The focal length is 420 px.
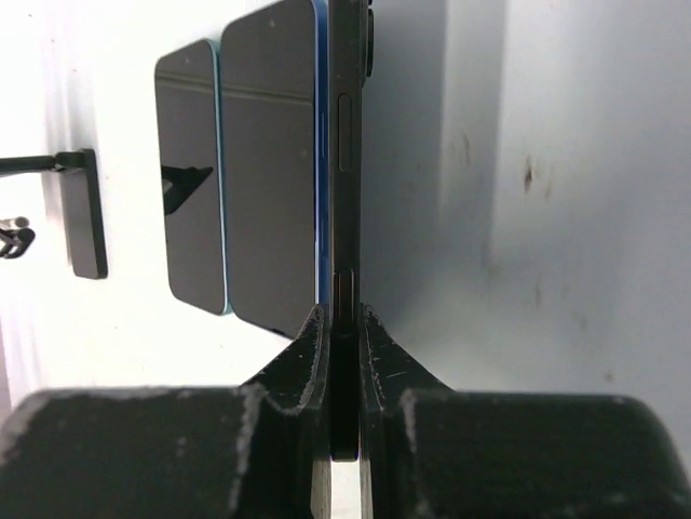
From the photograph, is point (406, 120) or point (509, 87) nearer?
point (509, 87)

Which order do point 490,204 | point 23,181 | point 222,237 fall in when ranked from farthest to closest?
point 23,181
point 222,237
point 490,204

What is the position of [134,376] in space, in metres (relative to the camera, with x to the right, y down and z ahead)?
(-0.182, 0.096, 0.353)

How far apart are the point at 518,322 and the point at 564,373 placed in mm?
19

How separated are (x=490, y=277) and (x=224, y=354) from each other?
17.3cm

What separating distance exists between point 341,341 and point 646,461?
0.080m

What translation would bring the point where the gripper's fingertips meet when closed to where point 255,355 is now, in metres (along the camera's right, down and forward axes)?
(-0.050, 0.033, 0.077)

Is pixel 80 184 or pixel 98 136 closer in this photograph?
pixel 98 136

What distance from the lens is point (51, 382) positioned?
0.556m

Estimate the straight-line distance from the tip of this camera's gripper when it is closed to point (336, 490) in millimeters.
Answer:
99

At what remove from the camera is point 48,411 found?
0.034 metres

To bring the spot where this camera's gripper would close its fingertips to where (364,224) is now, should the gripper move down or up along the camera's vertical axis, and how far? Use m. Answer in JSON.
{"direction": "up", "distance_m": 0.031}

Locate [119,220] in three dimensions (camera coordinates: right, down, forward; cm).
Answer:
(-18.4, -3.4, 33.3)

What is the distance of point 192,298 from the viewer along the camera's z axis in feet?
0.828

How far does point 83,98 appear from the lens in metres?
0.357

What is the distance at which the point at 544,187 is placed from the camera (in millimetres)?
118

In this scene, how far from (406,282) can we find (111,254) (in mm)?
300

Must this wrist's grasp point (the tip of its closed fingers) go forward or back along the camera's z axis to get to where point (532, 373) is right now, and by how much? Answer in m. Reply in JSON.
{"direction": "back", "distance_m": 0.023}

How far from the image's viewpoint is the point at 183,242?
251mm

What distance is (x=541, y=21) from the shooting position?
0.113 metres

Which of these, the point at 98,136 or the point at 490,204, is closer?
the point at 490,204

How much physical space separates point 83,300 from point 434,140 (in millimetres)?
413

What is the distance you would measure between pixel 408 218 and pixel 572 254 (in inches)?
2.15

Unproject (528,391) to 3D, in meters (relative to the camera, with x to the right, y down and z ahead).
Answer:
(0.055, 0.040, 0.129)

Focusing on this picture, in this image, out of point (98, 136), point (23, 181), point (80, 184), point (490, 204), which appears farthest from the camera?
point (23, 181)

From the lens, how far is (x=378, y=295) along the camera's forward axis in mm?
161

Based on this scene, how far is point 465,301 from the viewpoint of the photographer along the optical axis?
0.456 feet
